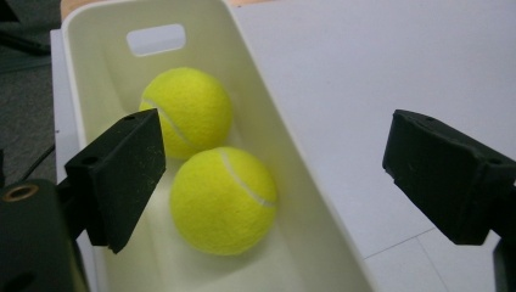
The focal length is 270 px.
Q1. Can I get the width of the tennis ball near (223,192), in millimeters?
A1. 64 millimeters

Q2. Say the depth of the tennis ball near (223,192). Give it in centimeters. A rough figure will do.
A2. 15 centimeters

